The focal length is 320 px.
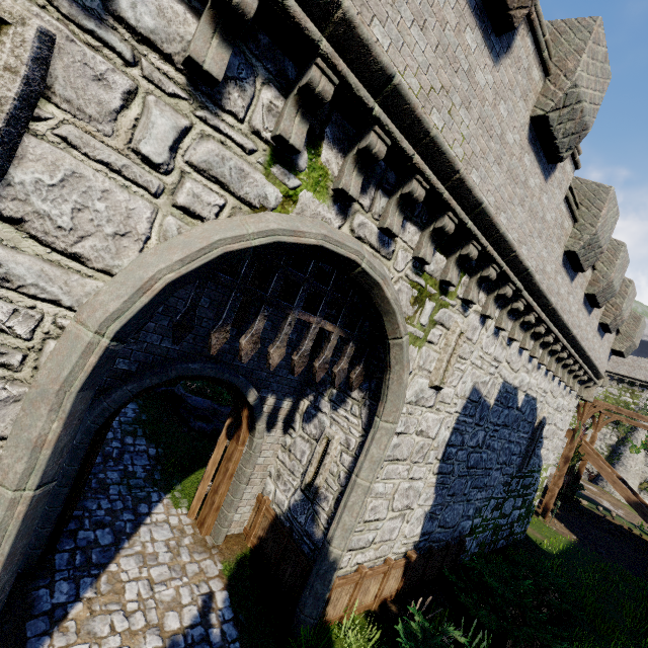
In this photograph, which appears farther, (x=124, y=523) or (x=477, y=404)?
(x=477, y=404)

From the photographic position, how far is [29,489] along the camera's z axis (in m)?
2.84

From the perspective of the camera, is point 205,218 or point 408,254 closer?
point 205,218

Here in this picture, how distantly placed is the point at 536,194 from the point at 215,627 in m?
10.1

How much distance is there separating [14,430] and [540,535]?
21.9m

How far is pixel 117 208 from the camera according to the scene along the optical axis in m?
2.93

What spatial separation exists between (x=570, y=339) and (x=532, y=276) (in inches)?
200

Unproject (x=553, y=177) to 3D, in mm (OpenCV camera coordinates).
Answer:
(4946, -3156, 6988)

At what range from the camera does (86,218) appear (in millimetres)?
2814

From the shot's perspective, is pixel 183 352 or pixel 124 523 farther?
pixel 124 523

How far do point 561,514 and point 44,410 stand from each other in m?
28.0

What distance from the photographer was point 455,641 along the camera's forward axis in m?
7.43

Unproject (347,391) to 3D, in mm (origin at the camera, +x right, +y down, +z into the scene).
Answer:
(520, 1470, 7074)

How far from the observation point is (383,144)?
4148 mm

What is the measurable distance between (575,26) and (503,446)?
10.6m

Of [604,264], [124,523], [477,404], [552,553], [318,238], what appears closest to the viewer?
[318,238]

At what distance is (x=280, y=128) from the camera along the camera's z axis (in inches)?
136

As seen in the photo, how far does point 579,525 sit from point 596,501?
1424 cm

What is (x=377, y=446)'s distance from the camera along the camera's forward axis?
6016mm

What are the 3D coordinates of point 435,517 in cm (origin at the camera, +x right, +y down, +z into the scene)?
(303, 526, 878)

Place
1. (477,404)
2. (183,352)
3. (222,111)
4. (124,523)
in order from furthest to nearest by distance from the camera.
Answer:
(477,404) > (124,523) > (183,352) > (222,111)

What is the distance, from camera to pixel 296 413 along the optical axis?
8.11 metres

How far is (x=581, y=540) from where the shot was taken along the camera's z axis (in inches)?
727
